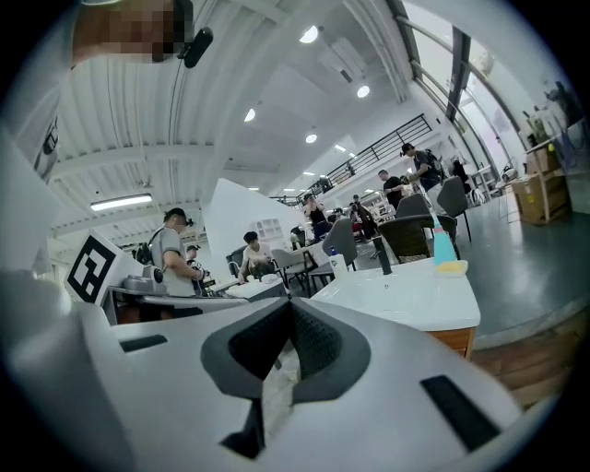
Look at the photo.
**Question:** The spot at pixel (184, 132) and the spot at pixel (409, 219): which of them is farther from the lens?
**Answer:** the spot at pixel (184, 132)

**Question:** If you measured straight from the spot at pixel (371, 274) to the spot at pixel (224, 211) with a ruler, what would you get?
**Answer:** 12.2 feet

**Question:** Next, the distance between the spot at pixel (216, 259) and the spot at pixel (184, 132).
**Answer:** 8.3 feet

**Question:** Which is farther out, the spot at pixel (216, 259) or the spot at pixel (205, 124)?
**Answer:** the spot at pixel (216, 259)

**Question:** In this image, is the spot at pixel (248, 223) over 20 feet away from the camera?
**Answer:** no

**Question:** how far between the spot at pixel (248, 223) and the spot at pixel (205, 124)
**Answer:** 9.2 feet

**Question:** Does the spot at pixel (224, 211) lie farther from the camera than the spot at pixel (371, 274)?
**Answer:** yes

